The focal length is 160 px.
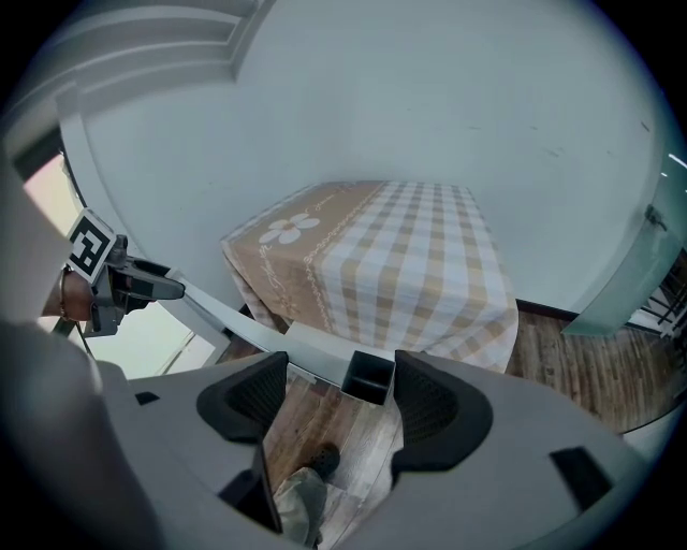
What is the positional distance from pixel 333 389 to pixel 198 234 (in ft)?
3.757

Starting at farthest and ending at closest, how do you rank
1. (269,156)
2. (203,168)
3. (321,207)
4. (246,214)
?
(246,214) → (269,156) → (203,168) → (321,207)

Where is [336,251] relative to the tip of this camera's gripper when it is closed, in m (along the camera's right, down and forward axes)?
(-0.004, -0.099, 0.220)

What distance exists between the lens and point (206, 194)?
73.1cm

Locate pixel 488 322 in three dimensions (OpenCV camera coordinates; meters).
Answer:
(0.245, 0.081, 0.212)

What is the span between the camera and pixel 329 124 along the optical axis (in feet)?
2.091

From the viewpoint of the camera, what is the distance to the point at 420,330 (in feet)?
0.999

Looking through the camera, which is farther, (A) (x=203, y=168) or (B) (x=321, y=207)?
(A) (x=203, y=168)

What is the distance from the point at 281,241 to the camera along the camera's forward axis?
0.399 metres

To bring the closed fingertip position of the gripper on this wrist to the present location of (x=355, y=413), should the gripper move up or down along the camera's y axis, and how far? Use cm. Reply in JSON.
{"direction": "down", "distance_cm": 63.0}

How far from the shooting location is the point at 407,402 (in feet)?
0.226

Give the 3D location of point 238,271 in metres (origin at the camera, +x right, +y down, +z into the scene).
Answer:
(-0.377, -0.012, 0.542)

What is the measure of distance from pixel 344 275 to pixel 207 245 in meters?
0.978

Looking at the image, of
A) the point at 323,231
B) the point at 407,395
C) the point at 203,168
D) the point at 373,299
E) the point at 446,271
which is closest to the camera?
the point at 407,395

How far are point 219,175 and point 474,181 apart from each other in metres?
1.357

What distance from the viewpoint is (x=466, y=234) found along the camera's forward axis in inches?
12.17

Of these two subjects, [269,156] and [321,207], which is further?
[269,156]

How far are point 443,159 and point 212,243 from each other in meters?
1.303

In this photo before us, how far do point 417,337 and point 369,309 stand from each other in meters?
0.128

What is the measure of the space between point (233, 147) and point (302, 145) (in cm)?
47.4

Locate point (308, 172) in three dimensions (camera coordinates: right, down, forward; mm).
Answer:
(-195, -602, 863)

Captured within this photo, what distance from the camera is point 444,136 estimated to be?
0.489m

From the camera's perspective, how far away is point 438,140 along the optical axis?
51.0 centimetres

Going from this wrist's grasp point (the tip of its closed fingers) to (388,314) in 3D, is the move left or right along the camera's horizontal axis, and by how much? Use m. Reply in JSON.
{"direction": "right", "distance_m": 0.099}

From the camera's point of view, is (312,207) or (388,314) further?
(312,207)

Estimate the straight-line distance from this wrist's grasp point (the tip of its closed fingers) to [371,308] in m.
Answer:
0.229

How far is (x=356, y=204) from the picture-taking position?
499 millimetres
